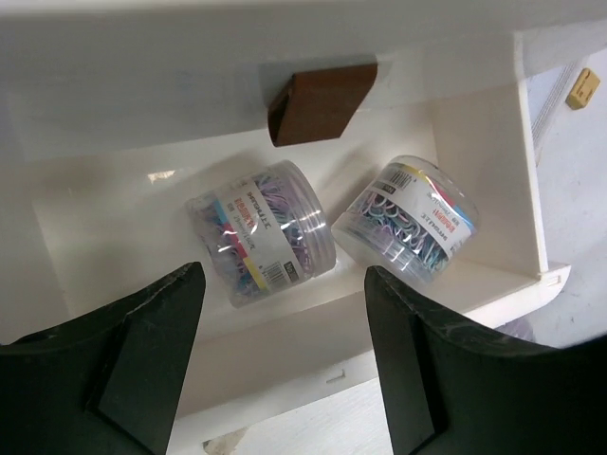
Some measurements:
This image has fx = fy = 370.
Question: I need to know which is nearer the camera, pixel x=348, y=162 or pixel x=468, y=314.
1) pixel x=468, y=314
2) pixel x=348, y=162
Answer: 1) pixel x=468, y=314

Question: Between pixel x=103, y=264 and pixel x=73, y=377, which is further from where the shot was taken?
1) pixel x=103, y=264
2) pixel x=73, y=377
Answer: 1) pixel x=103, y=264

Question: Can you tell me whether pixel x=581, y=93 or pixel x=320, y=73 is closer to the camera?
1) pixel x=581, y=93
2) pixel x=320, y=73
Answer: 2) pixel x=320, y=73

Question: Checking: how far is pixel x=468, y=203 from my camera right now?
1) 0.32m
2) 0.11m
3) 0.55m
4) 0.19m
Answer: 4) 0.19m

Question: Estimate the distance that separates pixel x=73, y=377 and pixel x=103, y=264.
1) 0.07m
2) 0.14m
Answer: 2) 0.14m

